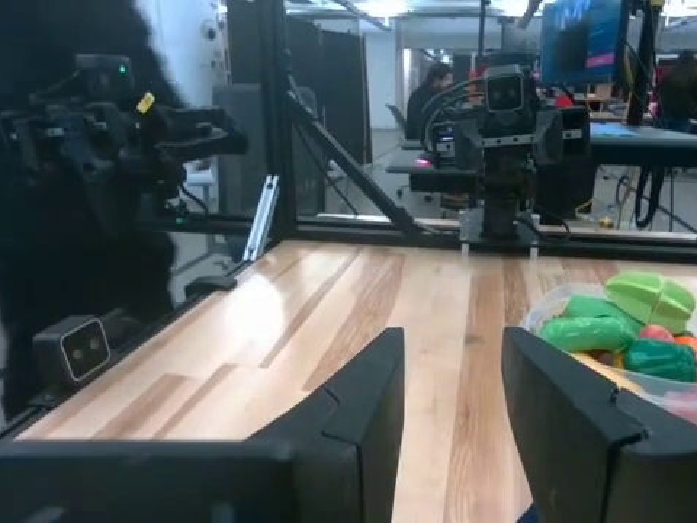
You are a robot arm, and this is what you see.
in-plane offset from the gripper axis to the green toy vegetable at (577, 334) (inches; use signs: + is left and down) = [-5.0, 5.3]
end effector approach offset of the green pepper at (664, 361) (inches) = 8.7
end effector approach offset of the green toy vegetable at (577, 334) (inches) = 9.8
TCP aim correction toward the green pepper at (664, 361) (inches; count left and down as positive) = [-7.3, 5.6]
